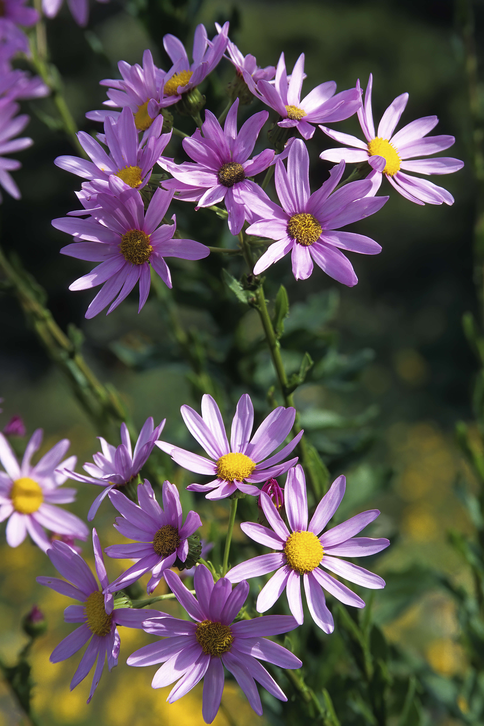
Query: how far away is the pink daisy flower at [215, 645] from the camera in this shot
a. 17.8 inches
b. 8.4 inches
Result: b.
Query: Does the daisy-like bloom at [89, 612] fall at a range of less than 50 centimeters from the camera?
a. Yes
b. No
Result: a.
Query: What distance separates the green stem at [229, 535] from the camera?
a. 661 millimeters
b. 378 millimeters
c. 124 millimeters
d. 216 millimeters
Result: d.
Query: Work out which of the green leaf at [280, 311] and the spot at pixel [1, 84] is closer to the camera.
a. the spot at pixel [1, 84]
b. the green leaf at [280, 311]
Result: b.
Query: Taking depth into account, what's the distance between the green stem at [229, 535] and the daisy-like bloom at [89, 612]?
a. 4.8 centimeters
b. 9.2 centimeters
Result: a.
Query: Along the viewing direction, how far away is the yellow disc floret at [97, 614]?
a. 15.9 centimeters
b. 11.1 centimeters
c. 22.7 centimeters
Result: c.
